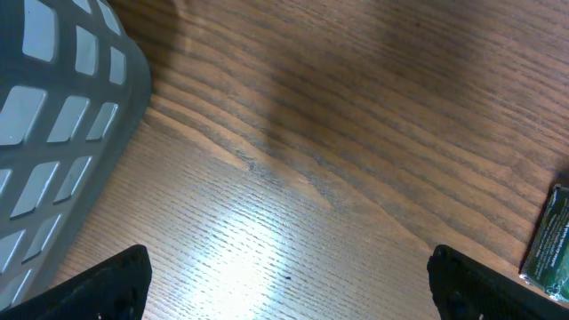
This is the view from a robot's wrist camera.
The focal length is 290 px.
What two moves in the plane normal to the approach direction would put the TCP in line with the green packet located at (544, 274)? [millimeters] -> 154 mm to the right, 64 mm down
Forward gap along the approach axis between gripper tips and the green packet located at (544, 274)? [millimeters] -> ~53 mm
